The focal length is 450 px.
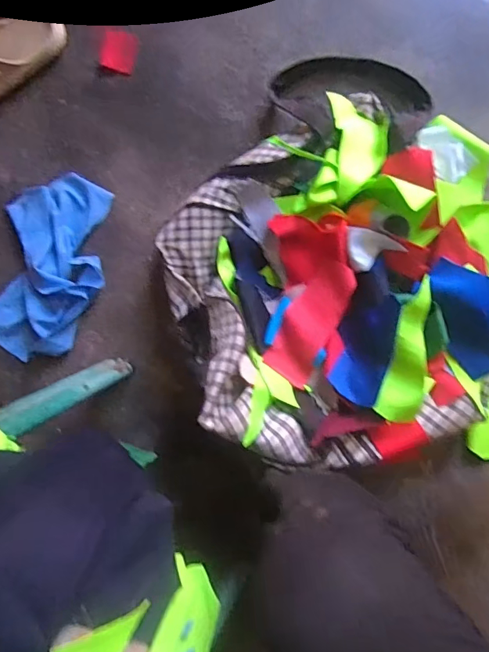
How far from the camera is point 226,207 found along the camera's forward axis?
61.4 centimetres

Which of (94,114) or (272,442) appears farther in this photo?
(94,114)

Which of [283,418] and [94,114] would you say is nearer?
[283,418]

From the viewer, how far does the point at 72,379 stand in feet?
1.802

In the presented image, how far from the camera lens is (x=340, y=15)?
2.163ft

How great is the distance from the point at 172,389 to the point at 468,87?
62.0 centimetres

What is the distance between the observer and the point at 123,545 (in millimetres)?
268

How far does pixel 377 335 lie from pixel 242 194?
0.874 feet

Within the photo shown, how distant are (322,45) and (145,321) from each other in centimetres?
49.1

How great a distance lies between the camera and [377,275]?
0.553 metres

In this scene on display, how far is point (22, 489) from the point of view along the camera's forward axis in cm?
27.4

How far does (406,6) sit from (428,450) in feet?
2.097

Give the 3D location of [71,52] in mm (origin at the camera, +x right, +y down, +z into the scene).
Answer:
(-272, -431, 706)

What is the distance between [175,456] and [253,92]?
1.834 feet

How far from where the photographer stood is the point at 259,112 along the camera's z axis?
66.5 cm

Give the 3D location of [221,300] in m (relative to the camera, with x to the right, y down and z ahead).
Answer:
(-0.029, -0.032, 0.569)

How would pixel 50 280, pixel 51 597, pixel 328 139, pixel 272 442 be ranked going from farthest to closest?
pixel 50 280 → pixel 328 139 → pixel 272 442 → pixel 51 597

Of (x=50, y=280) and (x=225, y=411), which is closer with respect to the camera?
(x=225, y=411)

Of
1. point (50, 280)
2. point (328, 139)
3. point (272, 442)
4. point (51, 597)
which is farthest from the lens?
point (50, 280)

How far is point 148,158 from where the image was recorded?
69.1 cm

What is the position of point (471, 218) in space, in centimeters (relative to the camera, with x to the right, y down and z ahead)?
(29.4, -14.0, 58.0)

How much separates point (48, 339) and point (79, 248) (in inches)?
5.76

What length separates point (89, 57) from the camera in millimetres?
705
